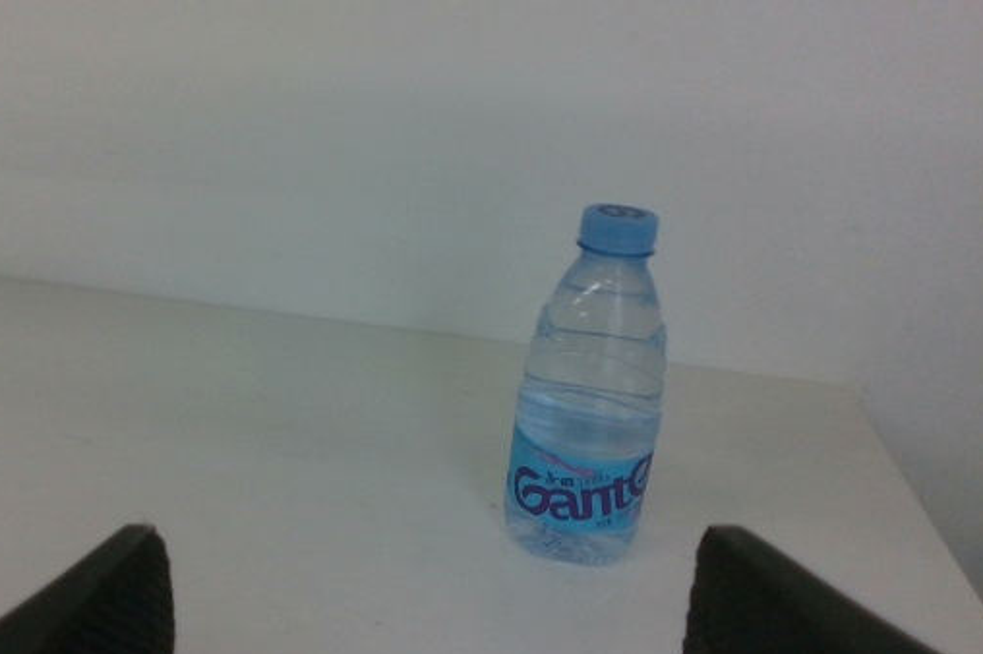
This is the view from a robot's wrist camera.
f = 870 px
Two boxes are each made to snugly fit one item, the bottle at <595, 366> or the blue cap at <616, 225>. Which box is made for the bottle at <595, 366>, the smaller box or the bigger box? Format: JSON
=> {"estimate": "the bigger box"}
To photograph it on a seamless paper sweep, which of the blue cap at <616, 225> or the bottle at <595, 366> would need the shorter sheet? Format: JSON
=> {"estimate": "the blue cap"}
